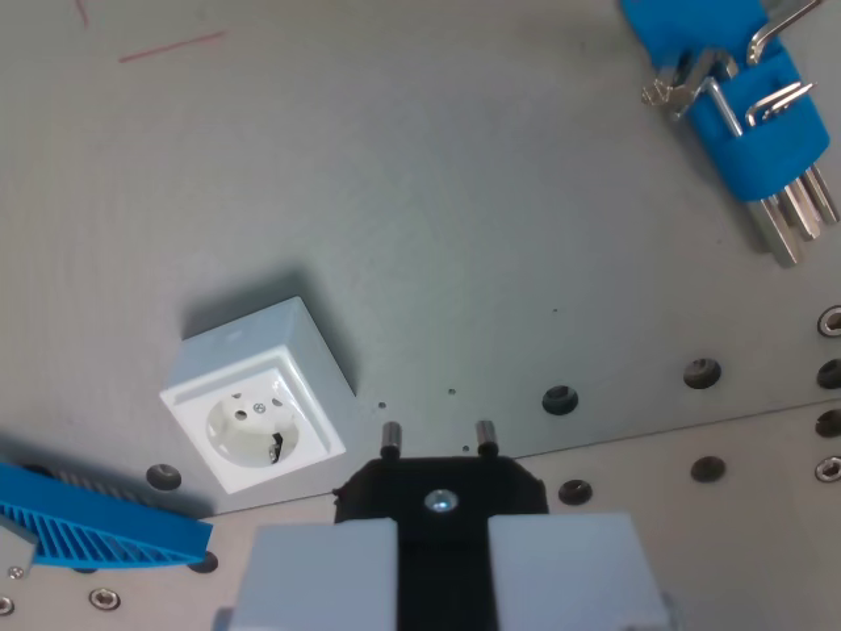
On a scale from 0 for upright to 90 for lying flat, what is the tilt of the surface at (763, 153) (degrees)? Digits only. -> 87
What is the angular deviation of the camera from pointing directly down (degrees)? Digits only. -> 28
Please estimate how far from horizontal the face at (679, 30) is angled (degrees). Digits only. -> 21
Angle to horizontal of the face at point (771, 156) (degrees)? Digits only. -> 7
